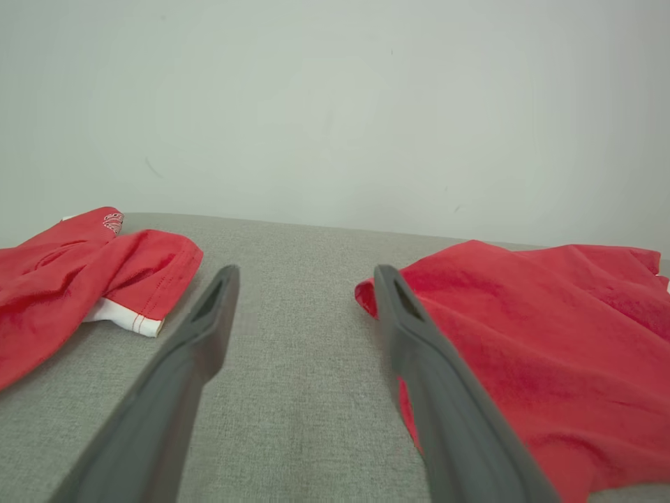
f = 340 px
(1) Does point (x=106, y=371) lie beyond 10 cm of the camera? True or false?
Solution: True.
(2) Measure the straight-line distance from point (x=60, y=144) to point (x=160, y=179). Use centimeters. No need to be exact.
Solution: ~18 cm.
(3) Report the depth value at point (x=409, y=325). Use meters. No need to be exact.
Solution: ~0.08 m.
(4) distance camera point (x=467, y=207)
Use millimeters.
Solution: ~661 mm.
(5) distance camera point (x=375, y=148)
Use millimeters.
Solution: ~594 mm.
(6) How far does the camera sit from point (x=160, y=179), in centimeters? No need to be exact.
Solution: ~58 cm.
